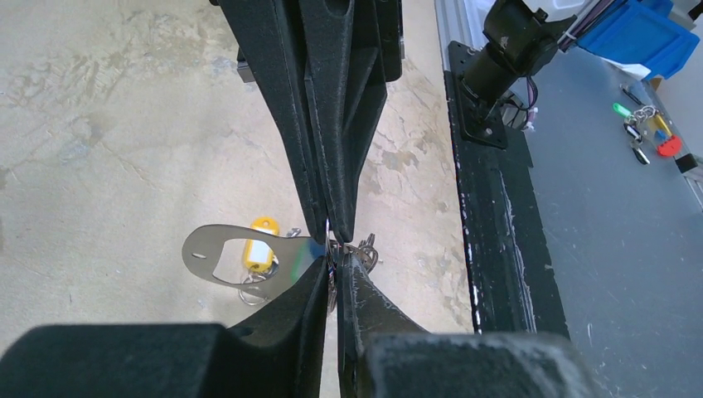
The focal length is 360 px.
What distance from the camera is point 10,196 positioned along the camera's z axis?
23.9 cm

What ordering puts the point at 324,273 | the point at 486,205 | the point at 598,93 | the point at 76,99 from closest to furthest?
the point at 324,273 < the point at 76,99 < the point at 486,205 < the point at 598,93

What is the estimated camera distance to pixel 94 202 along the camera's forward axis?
0.845 feet

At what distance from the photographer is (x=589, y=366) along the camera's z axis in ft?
1.155

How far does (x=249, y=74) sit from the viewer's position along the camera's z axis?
0.167 metres

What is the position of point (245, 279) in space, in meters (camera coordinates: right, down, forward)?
(-0.086, 0.060, 0.273)

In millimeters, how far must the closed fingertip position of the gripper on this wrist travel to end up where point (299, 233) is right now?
166

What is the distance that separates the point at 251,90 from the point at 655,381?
527 millimetres

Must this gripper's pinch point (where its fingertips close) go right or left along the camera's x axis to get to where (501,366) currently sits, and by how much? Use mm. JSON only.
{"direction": "right", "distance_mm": 21}

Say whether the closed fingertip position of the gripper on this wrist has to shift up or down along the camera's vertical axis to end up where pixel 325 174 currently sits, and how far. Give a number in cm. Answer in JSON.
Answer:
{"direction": "up", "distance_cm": 3.4}

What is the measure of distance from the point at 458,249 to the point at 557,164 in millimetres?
252

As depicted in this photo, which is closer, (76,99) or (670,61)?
(76,99)

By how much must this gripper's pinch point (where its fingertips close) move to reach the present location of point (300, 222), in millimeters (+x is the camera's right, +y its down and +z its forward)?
(-42, -6, 167)

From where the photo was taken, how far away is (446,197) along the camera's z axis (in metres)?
0.402

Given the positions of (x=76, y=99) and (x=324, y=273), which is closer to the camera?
(x=324, y=273)

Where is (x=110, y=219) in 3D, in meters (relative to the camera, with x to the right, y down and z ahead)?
(-0.179, 0.012, 0.256)

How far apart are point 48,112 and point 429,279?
1.145ft

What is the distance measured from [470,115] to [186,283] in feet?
1.308

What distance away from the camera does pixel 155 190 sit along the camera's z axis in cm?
27.9

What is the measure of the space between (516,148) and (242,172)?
0.369 m

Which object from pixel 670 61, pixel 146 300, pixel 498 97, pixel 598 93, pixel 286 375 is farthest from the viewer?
pixel 670 61

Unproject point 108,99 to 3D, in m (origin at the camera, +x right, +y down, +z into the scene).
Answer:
(-0.212, -0.087, 0.300)

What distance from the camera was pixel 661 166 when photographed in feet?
2.098

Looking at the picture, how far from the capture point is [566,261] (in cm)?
41.8

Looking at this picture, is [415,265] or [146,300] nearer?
[146,300]

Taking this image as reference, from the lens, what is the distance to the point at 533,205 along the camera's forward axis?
445 millimetres

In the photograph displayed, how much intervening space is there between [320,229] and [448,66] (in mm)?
485
